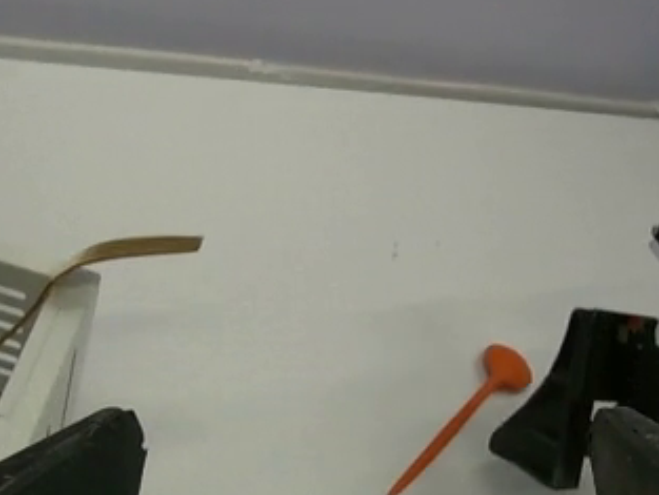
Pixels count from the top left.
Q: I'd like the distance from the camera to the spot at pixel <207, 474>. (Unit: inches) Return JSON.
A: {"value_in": 18.2}
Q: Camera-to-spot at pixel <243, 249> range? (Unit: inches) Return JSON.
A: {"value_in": 23.1}
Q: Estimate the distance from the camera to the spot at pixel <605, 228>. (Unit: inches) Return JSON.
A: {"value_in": 29.9}
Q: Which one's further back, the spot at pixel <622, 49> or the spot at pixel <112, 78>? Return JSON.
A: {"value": "spot at pixel <622, 49>"}
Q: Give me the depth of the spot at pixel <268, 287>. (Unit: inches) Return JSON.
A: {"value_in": 22.5}
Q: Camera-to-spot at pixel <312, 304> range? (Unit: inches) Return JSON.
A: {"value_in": 22.6}
